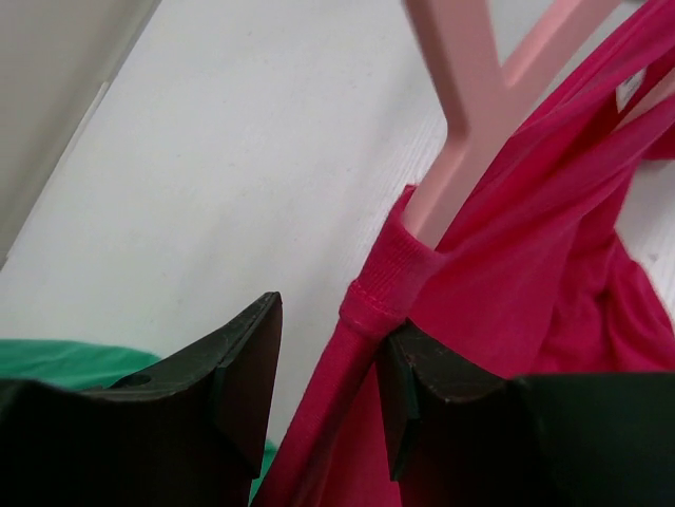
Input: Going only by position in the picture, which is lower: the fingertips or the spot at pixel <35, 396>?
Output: the spot at pixel <35, 396>
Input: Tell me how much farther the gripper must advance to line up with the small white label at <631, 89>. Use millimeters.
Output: 100
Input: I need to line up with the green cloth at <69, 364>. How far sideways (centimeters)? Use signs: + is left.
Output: 20.5
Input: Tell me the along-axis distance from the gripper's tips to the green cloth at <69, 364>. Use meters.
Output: 0.055
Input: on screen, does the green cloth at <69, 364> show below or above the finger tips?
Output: below
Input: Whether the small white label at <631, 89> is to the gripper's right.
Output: yes
